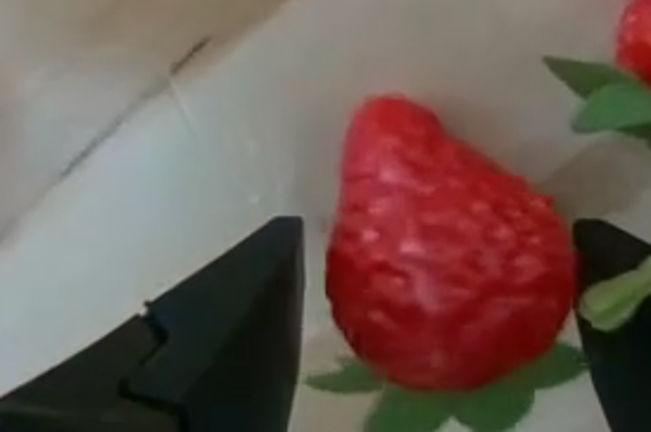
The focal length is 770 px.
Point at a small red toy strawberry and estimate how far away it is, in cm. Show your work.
Pixel: (440, 259)
Edge pixels: (328, 263), (573, 298)
Size in the image = sqrt((573 - 328)^2 + (298 - 263)^2) = 247 px
Real size ≈ 2.9 cm
Distance = focal length * real size / size in the image = 770 * 2.9 / 247 = 9.0 cm
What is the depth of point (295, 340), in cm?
9.7
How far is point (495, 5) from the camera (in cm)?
10.0
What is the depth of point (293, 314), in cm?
9.4
